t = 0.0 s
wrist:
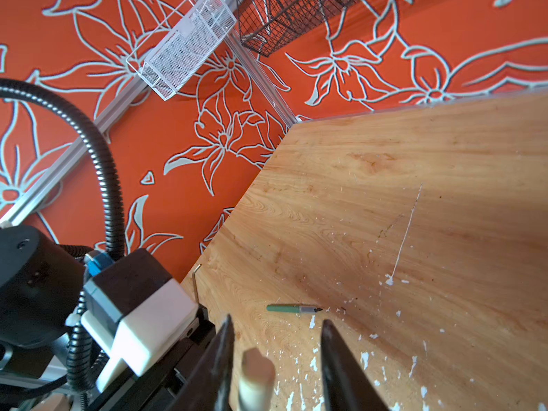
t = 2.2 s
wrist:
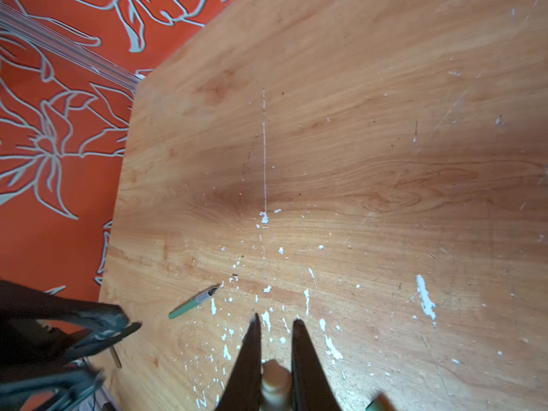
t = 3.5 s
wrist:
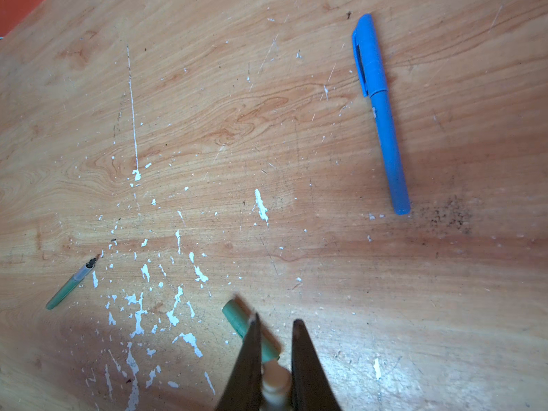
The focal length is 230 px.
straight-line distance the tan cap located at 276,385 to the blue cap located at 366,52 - 19 centimeters
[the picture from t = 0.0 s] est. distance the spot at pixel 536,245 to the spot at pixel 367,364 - 24 centimeters
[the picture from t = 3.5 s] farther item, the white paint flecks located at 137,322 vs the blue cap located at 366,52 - The white paint flecks
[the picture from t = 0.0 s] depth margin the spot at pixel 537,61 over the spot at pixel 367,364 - 5 centimeters
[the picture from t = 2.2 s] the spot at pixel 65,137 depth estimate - 61 centimeters
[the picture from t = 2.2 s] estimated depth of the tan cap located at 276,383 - 7 centimeters
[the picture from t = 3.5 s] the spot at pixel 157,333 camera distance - 25 centimeters
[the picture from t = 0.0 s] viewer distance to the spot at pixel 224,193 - 83 centimeters
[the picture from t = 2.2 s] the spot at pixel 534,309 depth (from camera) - 14 centimeters
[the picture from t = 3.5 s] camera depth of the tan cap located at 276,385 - 7 centimeters
